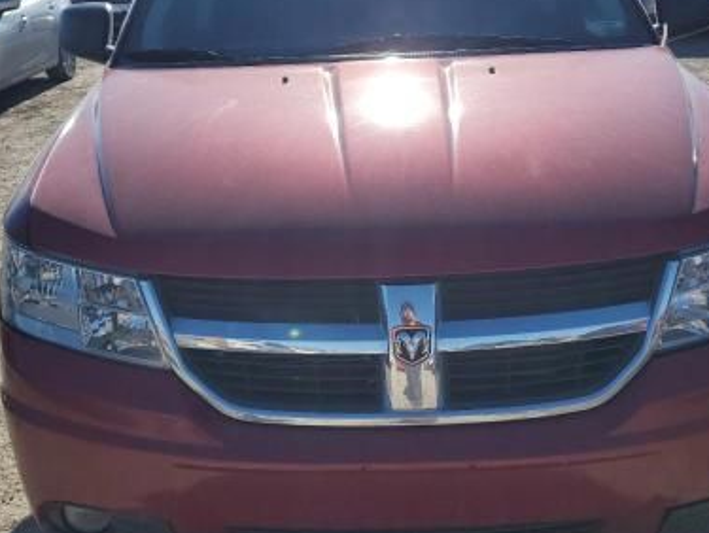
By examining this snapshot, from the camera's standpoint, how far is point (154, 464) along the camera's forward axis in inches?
71.3

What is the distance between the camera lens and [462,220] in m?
1.80

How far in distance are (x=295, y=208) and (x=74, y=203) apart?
510 mm

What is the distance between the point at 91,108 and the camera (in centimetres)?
253

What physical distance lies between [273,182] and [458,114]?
53 centimetres

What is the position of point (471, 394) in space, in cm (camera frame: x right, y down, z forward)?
(22, 24, 179)

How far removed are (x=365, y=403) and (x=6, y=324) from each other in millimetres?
821

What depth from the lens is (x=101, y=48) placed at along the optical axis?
3.44m

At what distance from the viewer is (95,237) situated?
1.89m

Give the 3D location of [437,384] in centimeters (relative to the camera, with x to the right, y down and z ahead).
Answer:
(16, 22, 176)

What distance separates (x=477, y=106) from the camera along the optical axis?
225 cm

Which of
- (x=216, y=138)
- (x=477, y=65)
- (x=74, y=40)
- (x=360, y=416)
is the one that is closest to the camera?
(x=360, y=416)

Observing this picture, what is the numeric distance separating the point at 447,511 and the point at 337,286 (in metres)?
0.47

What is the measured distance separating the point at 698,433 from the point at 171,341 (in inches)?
40.6

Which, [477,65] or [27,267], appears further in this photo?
[477,65]

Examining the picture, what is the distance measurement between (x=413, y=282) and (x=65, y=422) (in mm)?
760

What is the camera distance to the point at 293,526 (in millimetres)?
1807

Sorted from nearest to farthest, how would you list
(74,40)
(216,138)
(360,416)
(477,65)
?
(360,416), (216,138), (477,65), (74,40)

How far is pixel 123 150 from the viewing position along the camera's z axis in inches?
86.0

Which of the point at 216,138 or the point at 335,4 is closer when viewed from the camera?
the point at 216,138

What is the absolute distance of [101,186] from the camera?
6.70 ft

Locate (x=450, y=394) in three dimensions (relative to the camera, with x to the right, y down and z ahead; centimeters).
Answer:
(18, 24, 178)

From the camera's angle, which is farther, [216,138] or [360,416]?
[216,138]
